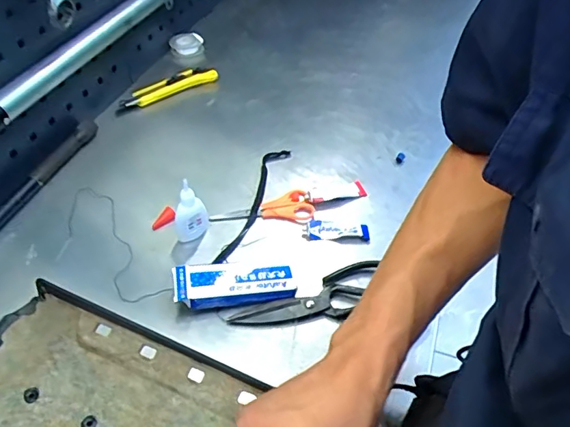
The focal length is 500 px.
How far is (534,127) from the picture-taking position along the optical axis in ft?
0.833

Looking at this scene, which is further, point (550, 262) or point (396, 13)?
point (396, 13)

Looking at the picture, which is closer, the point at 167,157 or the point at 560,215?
the point at 560,215

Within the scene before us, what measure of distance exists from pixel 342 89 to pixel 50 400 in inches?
24.87

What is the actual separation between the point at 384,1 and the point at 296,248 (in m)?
0.733

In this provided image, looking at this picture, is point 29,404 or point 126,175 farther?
point 126,175

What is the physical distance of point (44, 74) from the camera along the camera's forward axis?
52.8cm

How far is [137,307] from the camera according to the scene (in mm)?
511

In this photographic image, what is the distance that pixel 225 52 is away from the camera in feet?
2.919

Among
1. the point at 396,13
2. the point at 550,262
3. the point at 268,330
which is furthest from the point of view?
the point at 396,13

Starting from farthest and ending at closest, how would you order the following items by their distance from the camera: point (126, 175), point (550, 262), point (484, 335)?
point (126, 175)
point (484, 335)
point (550, 262)

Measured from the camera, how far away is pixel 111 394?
41.0 cm

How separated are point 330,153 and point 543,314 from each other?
508 millimetres

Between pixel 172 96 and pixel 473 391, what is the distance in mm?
627

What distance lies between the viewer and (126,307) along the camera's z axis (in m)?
0.510

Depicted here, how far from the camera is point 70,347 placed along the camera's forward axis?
0.434 m

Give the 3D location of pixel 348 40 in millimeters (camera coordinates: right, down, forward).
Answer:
(125, -343, 982)

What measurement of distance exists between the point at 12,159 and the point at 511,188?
1.825 feet

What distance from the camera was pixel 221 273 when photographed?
0.514 m

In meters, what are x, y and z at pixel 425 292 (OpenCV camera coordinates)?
(0.100, 0.056, 0.354)

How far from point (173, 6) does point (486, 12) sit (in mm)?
615

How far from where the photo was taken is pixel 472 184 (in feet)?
1.200

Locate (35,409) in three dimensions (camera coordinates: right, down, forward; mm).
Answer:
(-202, 159, 402)
